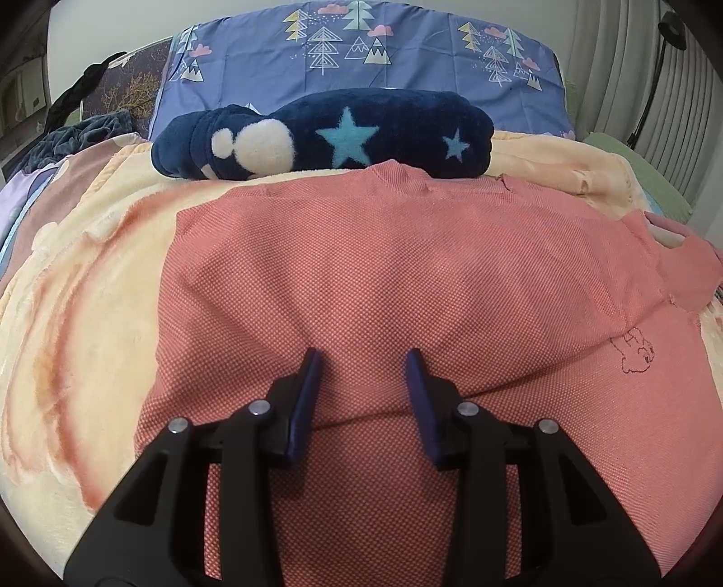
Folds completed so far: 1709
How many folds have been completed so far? 1709 folds
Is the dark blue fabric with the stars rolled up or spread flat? Rolled or bundled up
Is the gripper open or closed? The gripper is open.
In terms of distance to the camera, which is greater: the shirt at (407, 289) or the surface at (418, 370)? the shirt at (407, 289)
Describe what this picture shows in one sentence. A black two-fingered gripper is held over a coral-pink piece of clothing laid on a bed, with a dark blue star-patterned bundle and a blue tree-patterned fabric behind it.
